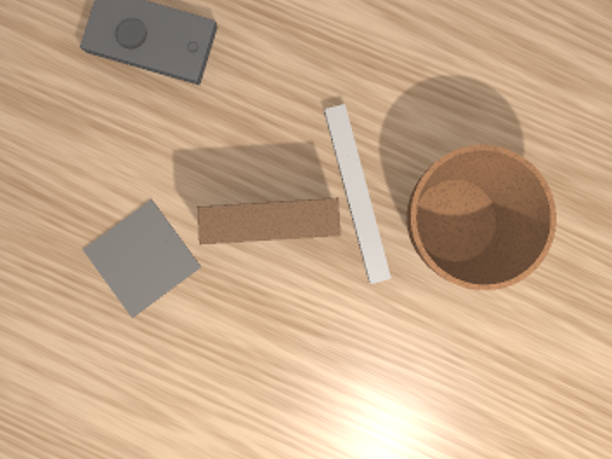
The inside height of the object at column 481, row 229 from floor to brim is 8.6 centimeters.
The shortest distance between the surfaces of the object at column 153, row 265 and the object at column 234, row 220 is 1.8 centimeters.
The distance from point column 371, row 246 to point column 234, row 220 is 12.2 centimeters.
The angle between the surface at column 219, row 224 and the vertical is 90 deg.
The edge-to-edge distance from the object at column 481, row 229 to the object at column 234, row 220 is 4.8 centimeters.
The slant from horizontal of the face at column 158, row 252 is 0 deg.
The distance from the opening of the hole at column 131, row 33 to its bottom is 0.5 centimeters.
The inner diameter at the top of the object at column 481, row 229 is 9.3 centimeters.
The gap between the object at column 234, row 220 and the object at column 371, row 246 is 1.2 centimeters.
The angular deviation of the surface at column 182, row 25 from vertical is 90 deg.
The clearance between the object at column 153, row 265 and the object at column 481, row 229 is 16.9 centimeters.
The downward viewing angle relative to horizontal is 89 deg.
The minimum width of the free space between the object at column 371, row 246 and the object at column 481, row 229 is 2.3 centimeters.
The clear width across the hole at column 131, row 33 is 2.6 centimeters.
